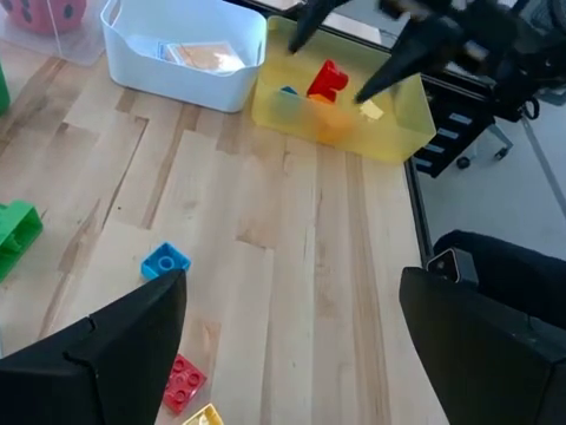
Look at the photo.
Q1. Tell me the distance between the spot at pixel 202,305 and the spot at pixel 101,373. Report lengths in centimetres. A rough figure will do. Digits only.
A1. 30

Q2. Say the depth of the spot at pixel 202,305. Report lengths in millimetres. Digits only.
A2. 353

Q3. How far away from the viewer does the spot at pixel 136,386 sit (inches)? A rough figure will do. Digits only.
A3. 3

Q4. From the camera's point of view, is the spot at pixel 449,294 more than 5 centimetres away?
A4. yes

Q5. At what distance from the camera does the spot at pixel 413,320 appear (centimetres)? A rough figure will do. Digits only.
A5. 10

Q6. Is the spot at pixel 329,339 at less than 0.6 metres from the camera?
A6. yes

